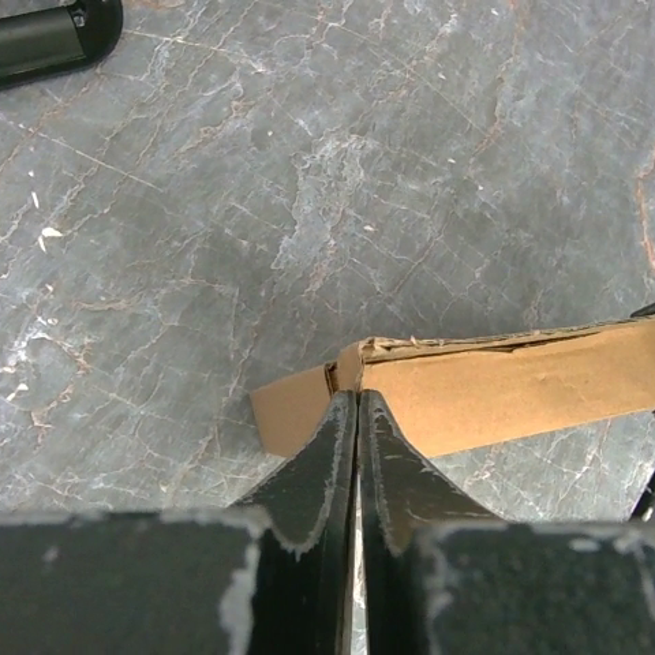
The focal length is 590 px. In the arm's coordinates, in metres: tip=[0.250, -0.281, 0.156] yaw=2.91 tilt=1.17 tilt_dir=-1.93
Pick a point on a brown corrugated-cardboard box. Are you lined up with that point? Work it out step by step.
Brown corrugated-cardboard box: at (490, 389)
Going straight down, the gripper lands at: (271, 445)
Error right in the image: about 0.045 m
Error up in the image: about 0.008 m
Image right, in the arm's axes = (cos(yaw), sin(yaw)) = (cos(2.91), sin(2.91)) = (-0.973, 0.230)
Image up, in the arm's axes = (-sin(yaw), cos(yaw)) = (-0.230, -0.973)
Move = error right * image right + error up * image up = 0.045 * (-0.973, 0.230) + 0.008 * (-0.230, -0.973) = (-0.046, 0.003) m
New position = tip + move = (0.250, -0.281) + (-0.046, 0.003) = (0.204, -0.278) m
Distance to move = sqrt((-0.046)^2 + 0.003^2) = 0.046 m
Lined up (within 0.02 m)? 0.046 >= 0.02, so no
